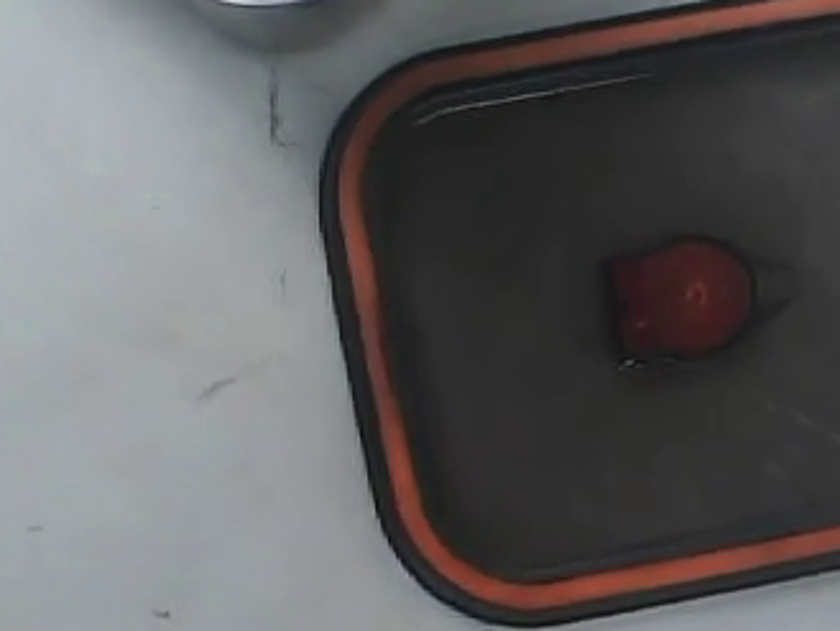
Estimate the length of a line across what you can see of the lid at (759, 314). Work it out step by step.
Real size ~ 15.6 cm
Endpoints: (697, 3), (811, 574)
Size in the image = sqrt((811 - 697)**2 + (574 - 3)**2) = 582 px
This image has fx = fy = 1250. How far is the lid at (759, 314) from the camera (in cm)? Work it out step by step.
Depth = focal length * real size / size in the image = 1250 * 15.6 / 582 = 33.5 cm
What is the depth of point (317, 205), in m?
0.337
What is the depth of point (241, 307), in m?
0.333
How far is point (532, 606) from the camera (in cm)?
32.1
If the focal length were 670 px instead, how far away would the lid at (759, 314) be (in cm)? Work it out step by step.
Depth = focal length * real size / size in the image = 670 * 15.6 / 582 = 18.0 cm
